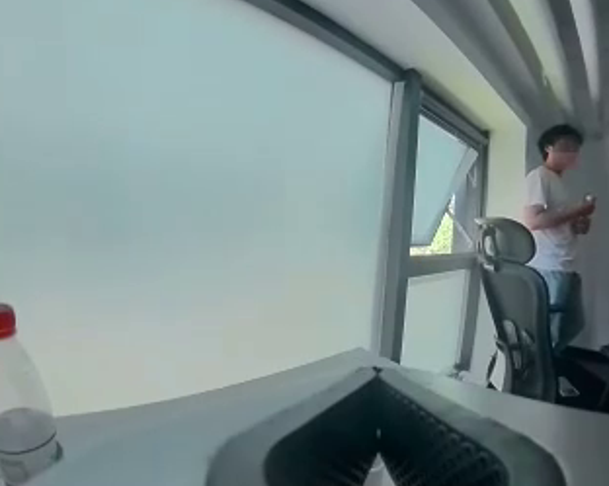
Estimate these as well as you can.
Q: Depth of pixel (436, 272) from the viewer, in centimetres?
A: 146.6 cm
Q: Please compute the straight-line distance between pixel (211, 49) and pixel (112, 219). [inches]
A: 20.6 in
